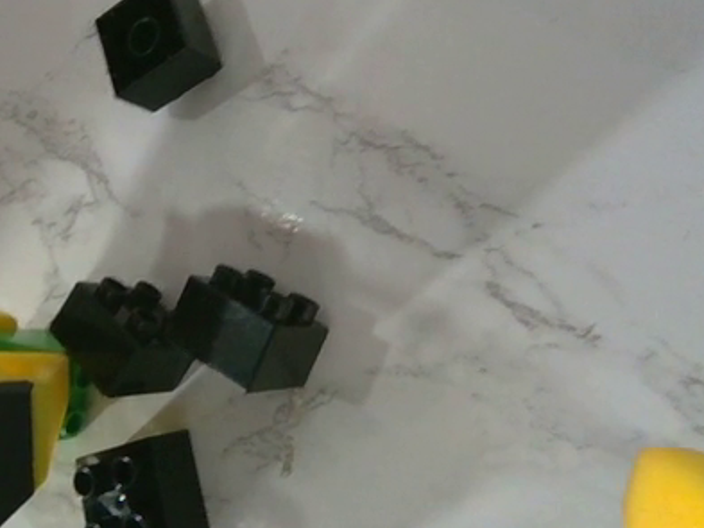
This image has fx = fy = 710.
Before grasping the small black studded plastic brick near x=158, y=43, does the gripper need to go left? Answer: Yes.
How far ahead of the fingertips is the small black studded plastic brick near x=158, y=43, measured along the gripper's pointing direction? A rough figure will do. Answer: 6 in.
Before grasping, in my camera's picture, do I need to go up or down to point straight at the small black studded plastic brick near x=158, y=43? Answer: Up.
